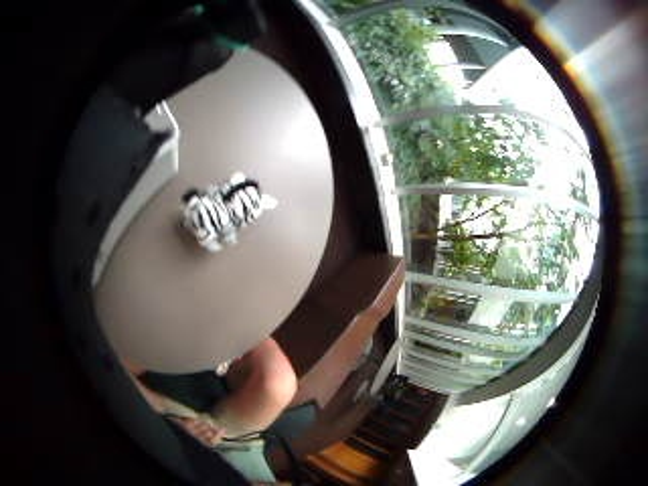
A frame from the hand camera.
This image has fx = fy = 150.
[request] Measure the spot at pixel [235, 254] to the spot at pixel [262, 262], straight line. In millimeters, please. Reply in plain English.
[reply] Close to 67 millimeters.
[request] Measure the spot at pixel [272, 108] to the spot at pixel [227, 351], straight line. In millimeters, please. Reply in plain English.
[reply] Close to 647 millimeters.
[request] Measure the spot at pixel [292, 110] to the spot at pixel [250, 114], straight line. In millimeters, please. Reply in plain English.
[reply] Close to 132 millimeters.
